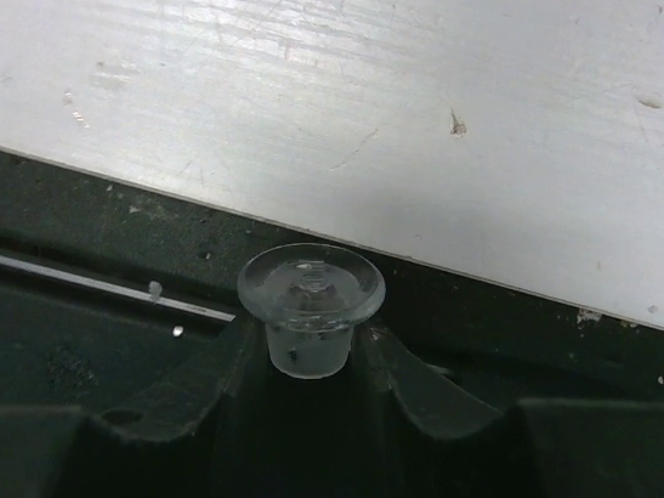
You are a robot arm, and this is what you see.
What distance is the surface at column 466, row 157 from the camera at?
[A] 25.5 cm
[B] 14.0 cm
B
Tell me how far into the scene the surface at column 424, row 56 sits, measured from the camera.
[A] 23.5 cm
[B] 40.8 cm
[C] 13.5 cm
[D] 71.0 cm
C
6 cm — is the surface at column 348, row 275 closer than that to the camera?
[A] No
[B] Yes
A
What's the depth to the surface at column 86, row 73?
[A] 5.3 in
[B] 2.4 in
A
